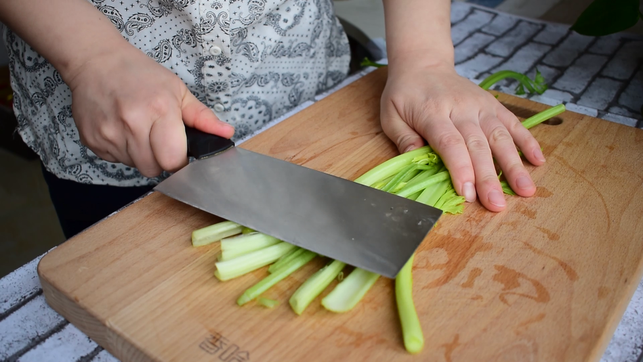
**Question:** Give me the direct distance from the celery stalk bundle @ (350, 289) to the cleaver knife @ (302, 205). [mm] Leave out the unit.
**Answer:** 74

**Question:** Checking: how far is the celery stalk bundle from my camera right now, in mm? Leave out the unit.
**Answer:** 463

